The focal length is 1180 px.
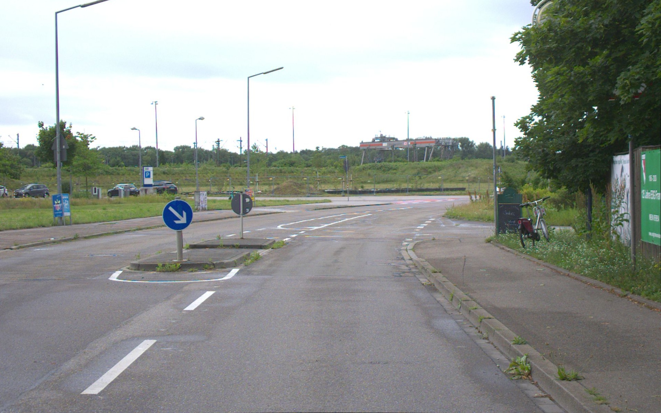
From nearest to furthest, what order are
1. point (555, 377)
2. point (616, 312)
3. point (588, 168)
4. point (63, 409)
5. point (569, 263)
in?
point (63, 409)
point (555, 377)
point (616, 312)
point (569, 263)
point (588, 168)

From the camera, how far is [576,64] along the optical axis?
50.2 feet

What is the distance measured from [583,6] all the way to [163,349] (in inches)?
271

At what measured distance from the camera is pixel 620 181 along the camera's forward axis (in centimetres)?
2350

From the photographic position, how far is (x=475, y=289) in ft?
55.1

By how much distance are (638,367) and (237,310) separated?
21.8ft

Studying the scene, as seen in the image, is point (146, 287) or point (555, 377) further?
point (146, 287)

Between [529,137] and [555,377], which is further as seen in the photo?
[529,137]

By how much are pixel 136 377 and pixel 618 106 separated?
27.7ft

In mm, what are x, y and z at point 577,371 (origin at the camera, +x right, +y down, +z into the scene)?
(1973, 1326, 9328)

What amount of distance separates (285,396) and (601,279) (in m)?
8.93

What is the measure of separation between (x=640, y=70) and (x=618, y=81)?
1322 mm

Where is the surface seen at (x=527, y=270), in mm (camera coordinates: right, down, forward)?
(3373, 1149, 19991)

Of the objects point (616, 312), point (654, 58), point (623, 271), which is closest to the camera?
point (616, 312)

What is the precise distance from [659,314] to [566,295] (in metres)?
2.59

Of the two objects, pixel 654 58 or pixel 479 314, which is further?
pixel 654 58

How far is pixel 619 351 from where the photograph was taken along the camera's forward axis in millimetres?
10245

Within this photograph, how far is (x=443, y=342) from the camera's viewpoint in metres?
12.0

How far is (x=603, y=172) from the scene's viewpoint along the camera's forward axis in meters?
23.1

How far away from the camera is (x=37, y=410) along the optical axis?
26.6 feet

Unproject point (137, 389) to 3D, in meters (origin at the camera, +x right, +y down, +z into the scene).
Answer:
(-1.46, 1.42, 9.00)

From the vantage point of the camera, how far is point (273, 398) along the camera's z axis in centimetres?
883

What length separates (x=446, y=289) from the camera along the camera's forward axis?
59.5 ft
